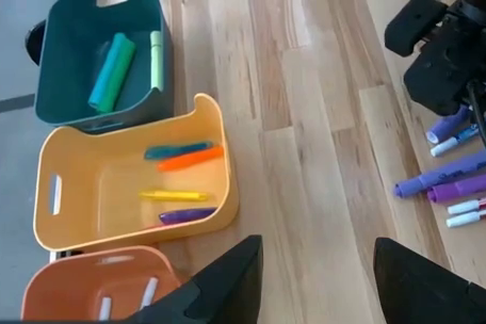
If the white cap @ (469, 217) were pushed to the right in the image, would it end up nearer the photo's centre? no
Would the purple marker @ (446, 192) mostly fit inside a crop of the image's right half? yes
